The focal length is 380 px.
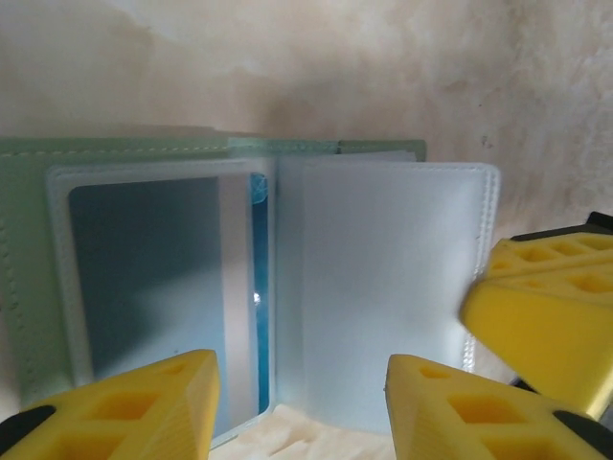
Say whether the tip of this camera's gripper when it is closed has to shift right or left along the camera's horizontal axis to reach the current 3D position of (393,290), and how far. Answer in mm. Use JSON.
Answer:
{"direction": "right", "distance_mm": 26}

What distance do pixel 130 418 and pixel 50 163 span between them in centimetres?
6.0

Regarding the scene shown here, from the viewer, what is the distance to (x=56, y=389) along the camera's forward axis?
0.324 feet

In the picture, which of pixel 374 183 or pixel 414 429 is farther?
pixel 374 183

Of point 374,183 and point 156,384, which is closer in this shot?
point 156,384

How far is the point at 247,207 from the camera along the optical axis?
0.401ft

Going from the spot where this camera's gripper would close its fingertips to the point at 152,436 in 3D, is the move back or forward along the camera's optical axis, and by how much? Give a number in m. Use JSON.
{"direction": "back", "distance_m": 0.037}

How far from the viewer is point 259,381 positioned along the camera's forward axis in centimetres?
14.3

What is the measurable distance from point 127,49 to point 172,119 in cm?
1.9

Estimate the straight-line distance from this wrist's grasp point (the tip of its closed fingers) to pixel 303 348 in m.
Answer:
0.037

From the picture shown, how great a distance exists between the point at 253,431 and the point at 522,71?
242mm

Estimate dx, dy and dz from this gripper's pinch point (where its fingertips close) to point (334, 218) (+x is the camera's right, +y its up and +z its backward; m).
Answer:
(0.009, 0.039, -0.015)

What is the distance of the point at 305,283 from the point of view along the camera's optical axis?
12.2cm

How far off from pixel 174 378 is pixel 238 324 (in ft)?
0.178

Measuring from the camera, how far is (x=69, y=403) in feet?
0.214

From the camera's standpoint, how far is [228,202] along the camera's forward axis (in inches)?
4.64

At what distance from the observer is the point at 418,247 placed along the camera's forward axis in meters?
0.103

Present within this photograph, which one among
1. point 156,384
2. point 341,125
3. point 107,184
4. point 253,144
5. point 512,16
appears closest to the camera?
point 156,384

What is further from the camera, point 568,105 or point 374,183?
point 568,105

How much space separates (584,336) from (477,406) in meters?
0.038

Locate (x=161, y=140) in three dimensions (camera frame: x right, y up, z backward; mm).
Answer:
(-38, 25, -102)

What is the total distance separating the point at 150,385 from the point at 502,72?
0.750 ft

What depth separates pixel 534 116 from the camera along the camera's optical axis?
24.7cm

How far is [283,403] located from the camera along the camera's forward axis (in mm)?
152

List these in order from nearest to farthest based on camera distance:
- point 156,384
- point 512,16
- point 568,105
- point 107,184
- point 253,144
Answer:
1. point 156,384
2. point 107,184
3. point 253,144
4. point 512,16
5. point 568,105

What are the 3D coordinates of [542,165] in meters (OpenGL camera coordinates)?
(0.178, 0.050, -0.274)

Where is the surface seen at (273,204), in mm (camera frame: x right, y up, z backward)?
(-9, 10, -128)
